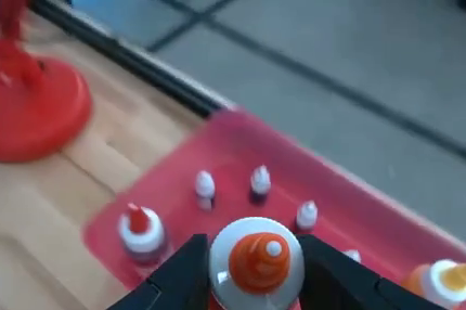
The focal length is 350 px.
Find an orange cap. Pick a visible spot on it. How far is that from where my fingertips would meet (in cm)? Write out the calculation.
Where the fingertips would meet: pixel (260, 253), depth: about 10.9 cm
Orange cap: pixel (260, 255), depth: about 8.5 cm
Ahead = object depth - fingertip depth = 8.5 - 10.9 = -2.4 cm
Right of the fingertips: about -0.2 cm
Down from the fingertips: about -0.4 cm
Straight-line distance = sqrt(ahead^2 + right^2 + down^2) = sqrt((-2.4)^2 + (-0.2)^2 + (-0.4)^2) = 2.4 cm
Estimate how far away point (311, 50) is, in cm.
182.3
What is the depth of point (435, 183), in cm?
141.3
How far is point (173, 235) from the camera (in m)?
0.339
